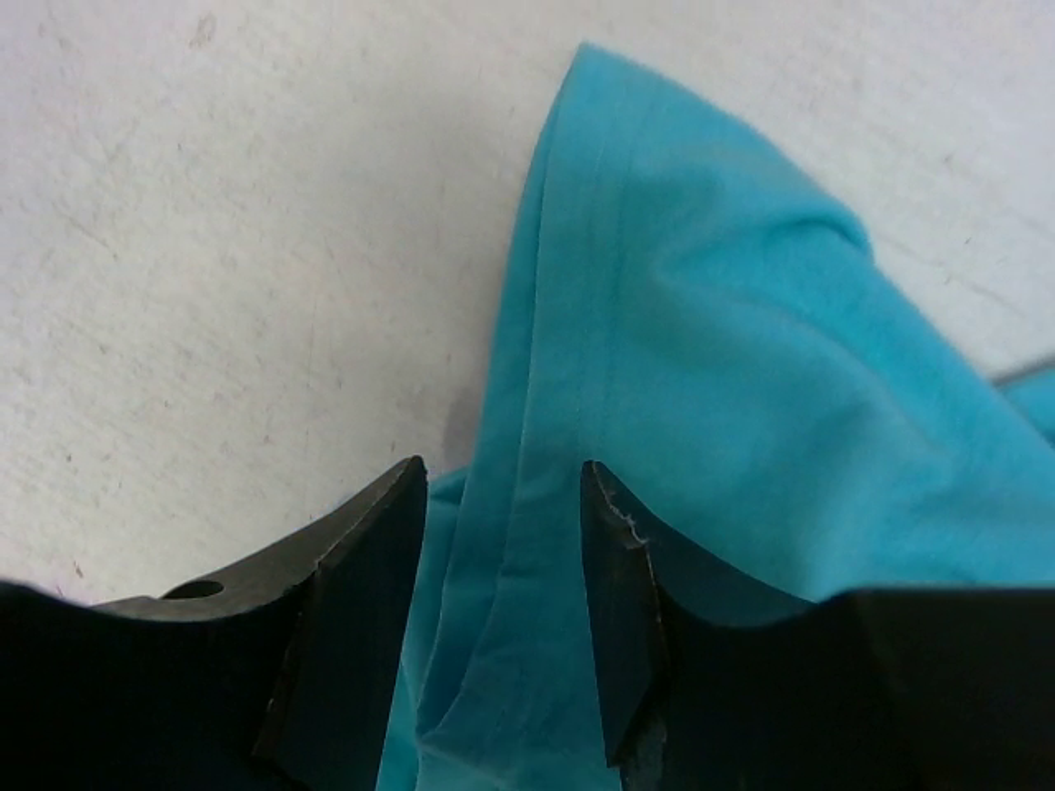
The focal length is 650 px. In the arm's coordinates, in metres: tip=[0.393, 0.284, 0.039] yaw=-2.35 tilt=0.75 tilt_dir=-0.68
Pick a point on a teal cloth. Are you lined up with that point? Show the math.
Teal cloth: pixel (704, 336)
Going straight down, the gripper lands at: (504, 469)
Gap right in the picture ~ 0.045 m
Gap up in the picture ~ 0.032 m
Picture right, in the arm's axes = (cos(yaw), sin(yaw)) = (cos(-2.35), sin(-2.35)) = (-0.703, -0.711)
Picture up, in the arm's axes = (-sin(yaw), cos(yaw)) = (0.711, -0.703)
Move = gap right * picture right + gap up * picture up = 0.045 * (-0.703, -0.711) + 0.032 * (0.711, -0.703) = (-0.009, -0.054) m
New position = tip + move = (0.393, 0.284) + (-0.009, -0.054) = (0.384, 0.230) m
Length of the move = sqrt((-0.009)**2 + (-0.054)**2) = 0.055 m
Lined up (within 0.02 m)? 0.055 >= 0.02, so no
